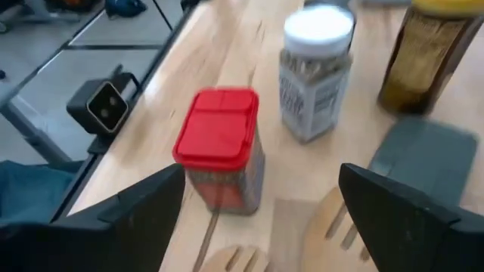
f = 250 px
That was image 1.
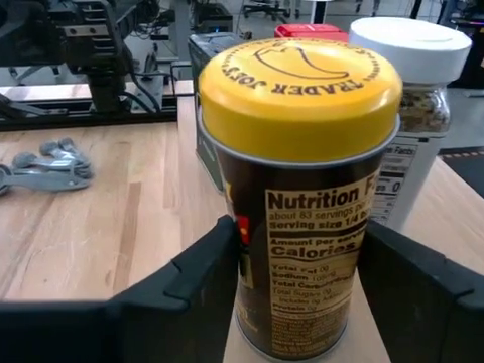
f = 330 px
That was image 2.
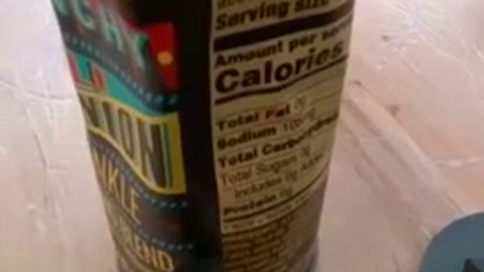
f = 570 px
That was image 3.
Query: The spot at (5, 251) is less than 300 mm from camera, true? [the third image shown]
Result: Yes
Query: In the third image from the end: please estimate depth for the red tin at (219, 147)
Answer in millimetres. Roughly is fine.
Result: ~146 mm
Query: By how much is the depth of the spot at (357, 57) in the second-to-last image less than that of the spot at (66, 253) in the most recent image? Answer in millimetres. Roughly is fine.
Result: 67 mm
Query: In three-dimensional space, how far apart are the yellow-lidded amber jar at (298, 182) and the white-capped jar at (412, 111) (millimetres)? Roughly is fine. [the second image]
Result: ~78 mm
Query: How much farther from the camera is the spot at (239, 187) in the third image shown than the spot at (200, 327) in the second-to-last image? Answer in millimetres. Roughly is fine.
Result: 32 mm
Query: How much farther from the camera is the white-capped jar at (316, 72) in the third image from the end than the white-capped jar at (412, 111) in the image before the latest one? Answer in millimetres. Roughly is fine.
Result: 50 mm
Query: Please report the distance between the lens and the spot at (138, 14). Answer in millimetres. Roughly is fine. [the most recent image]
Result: ~75 mm
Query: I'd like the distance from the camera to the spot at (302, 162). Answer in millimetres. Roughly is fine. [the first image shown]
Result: ~222 mm
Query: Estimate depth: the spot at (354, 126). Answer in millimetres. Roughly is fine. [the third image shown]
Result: ~176 mm
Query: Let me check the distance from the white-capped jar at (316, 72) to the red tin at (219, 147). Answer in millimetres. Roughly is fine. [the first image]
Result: ~85 mm
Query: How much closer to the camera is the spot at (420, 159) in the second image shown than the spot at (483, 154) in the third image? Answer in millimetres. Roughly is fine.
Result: 36 mm
